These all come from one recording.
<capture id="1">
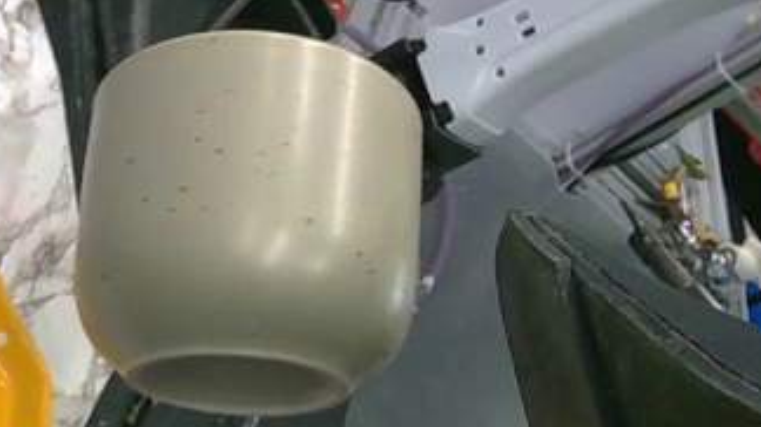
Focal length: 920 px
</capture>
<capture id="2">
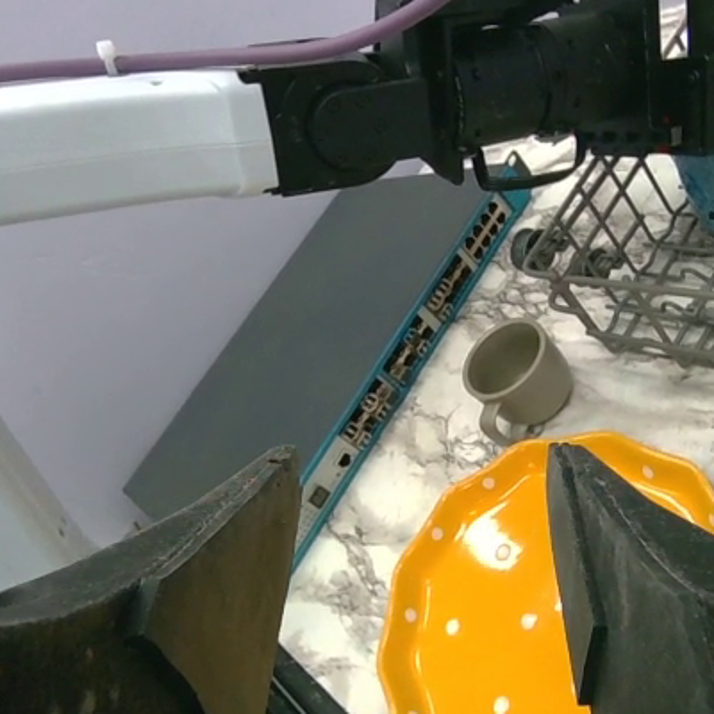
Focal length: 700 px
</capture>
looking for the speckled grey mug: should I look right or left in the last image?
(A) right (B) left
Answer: (A)
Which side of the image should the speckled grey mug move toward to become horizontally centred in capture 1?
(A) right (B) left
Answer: (A)
